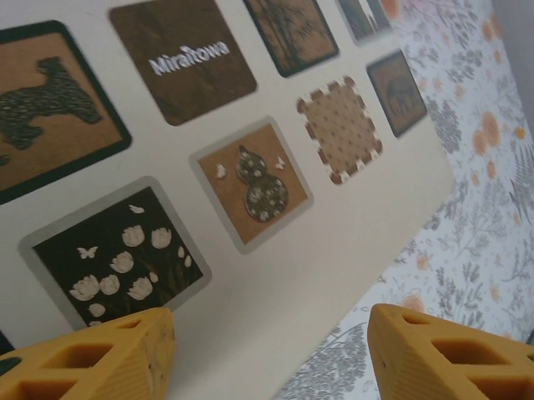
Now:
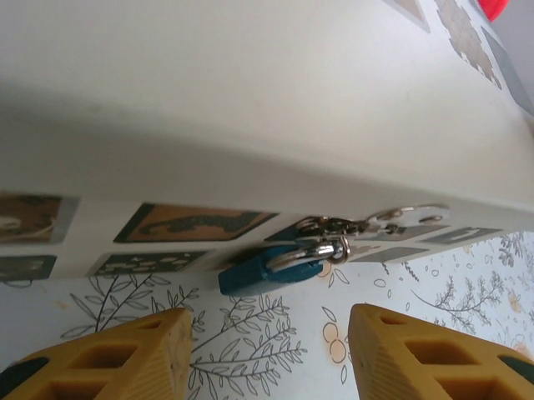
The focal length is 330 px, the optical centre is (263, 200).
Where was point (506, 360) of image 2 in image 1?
on the gripper
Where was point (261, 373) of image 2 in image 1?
hidden
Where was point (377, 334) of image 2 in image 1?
on the gripper
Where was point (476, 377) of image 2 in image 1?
on the gripper
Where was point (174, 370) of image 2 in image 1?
on the gripper
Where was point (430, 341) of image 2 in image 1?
on the gripper
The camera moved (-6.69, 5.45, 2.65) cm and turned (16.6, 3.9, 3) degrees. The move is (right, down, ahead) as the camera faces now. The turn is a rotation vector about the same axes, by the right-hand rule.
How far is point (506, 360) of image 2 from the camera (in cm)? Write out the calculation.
In image 1: it moves with the camera, so can't triangulate
Depth by eye ≈ 6.2 cm
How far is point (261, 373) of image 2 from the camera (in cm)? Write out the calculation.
In image 1: hidden, so can't triangulate
Depth by eye ≈ 11.4 cm
